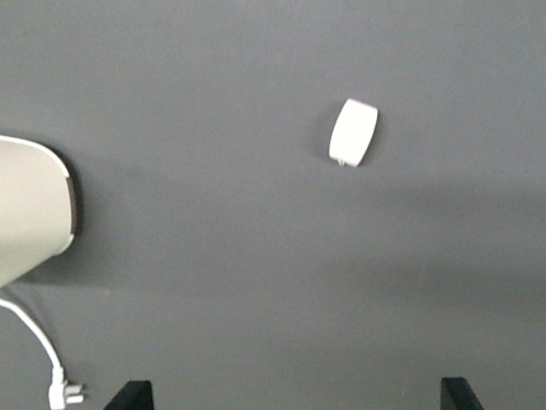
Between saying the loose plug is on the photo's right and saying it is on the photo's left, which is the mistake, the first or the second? the first
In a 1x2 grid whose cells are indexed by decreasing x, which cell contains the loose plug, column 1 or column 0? column 1
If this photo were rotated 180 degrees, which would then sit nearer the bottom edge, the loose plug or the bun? the bun
